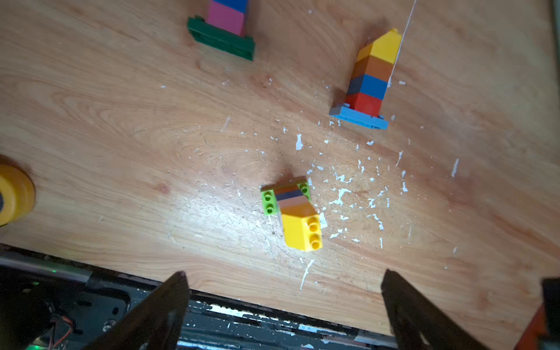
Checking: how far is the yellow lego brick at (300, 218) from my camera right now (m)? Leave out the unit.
0.172
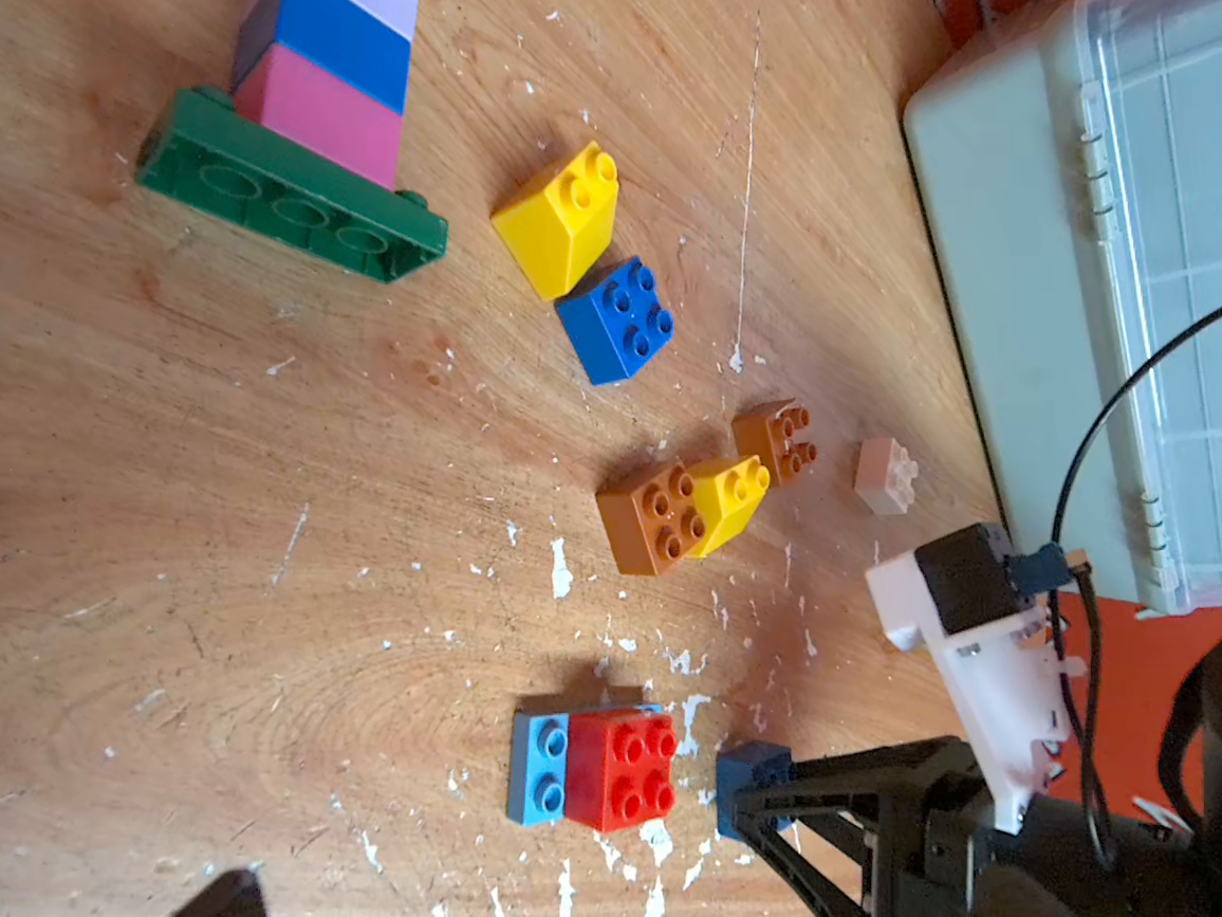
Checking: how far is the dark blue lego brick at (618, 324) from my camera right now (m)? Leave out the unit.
0.251
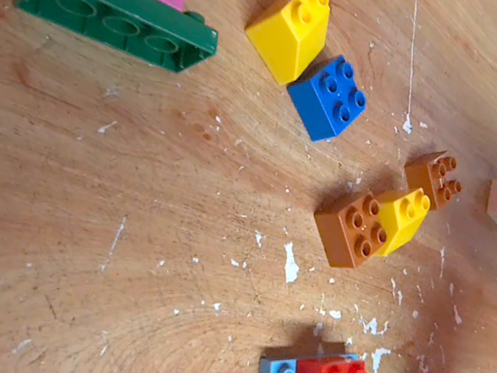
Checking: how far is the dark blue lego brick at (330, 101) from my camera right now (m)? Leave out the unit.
0.256
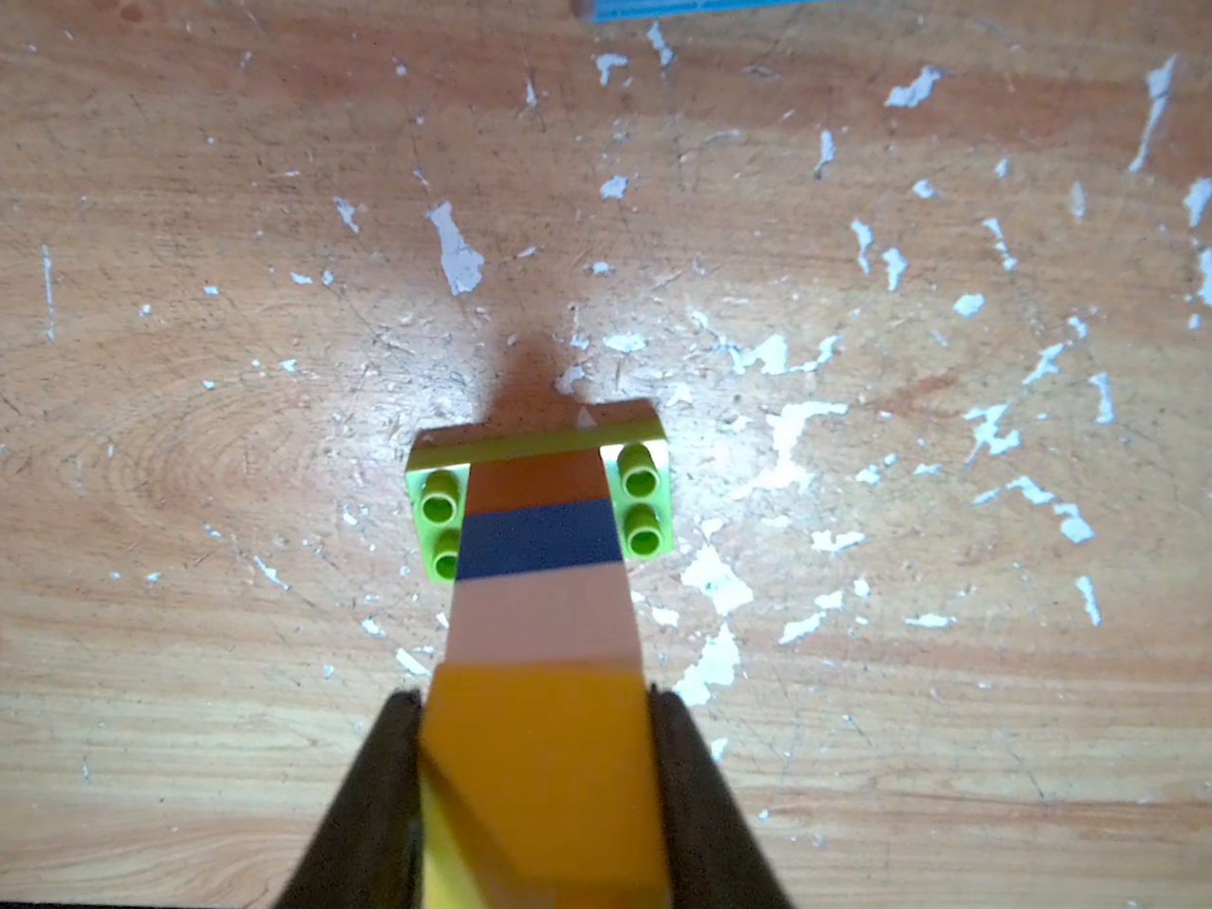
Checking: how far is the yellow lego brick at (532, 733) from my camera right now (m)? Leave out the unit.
0.076
